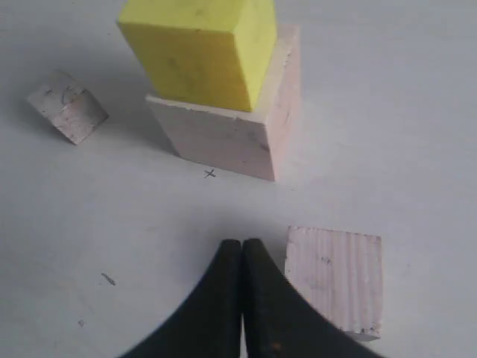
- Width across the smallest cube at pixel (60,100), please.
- 1.5 inches.
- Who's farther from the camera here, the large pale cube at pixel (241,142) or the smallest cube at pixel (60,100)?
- The smallest cube.
